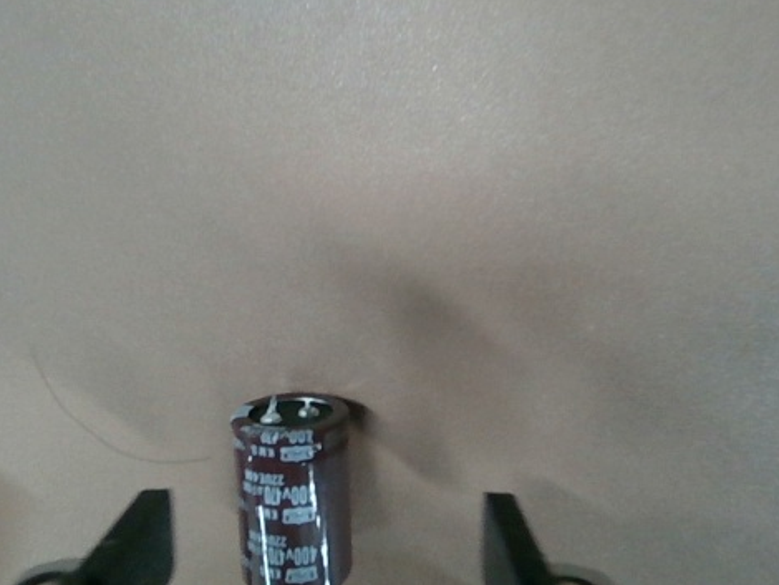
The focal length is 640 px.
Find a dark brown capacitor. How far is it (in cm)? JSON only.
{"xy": [289, 443], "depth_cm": 15.4}
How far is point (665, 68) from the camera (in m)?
0.144
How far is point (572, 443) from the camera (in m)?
0.165
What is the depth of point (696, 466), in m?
0.159
